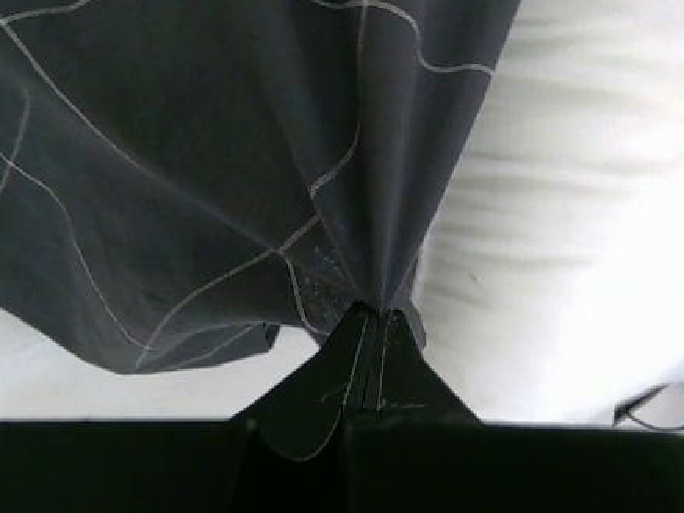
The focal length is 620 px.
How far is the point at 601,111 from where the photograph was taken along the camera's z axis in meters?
0.202

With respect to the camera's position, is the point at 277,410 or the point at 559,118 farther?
the point at 559,118

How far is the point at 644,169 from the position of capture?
210 millimetres

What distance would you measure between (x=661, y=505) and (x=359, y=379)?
6.9 cm

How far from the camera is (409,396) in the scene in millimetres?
89

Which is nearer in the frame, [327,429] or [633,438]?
[633,438]

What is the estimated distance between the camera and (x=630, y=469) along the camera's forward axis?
0.031 meters

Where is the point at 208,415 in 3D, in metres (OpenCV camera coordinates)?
(-0.079, 0.096, 0.380)

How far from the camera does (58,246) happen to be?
0.829ft

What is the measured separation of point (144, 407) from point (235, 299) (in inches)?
6.92

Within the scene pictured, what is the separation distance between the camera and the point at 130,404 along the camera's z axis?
35.3 cm

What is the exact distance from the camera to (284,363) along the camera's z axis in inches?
15.43

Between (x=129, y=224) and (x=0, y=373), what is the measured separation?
0.457 ft

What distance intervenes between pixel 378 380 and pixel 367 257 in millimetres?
47

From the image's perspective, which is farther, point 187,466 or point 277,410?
point 277,410

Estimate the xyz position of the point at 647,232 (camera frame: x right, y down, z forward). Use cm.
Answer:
(11.4, -0.9, 22.0)

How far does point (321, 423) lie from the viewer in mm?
79

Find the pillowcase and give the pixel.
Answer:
[198, 89]

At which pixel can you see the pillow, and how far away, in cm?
(650, 150), 20.9 cm
